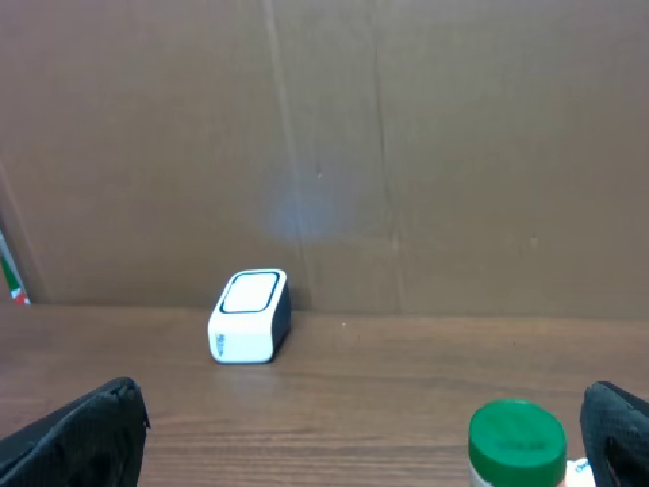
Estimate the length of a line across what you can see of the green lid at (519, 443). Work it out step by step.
True size ≈ 6.2 cm
Endpoints: (468, 443), (564, 443)
Apparent size = 564 - 468 = 96 px
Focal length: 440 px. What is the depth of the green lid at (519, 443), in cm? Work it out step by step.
Depth = focal length · true size / apparent size = 440 · 6.2 / 96 = 28.4 cm
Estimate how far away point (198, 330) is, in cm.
68.9
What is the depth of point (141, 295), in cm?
83.2
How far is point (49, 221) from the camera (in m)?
0.842
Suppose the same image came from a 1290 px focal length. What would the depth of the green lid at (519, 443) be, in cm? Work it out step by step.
Depth = focal length · true size / apparent size = 1290 · 6.2 / 96 = 83.3 cm
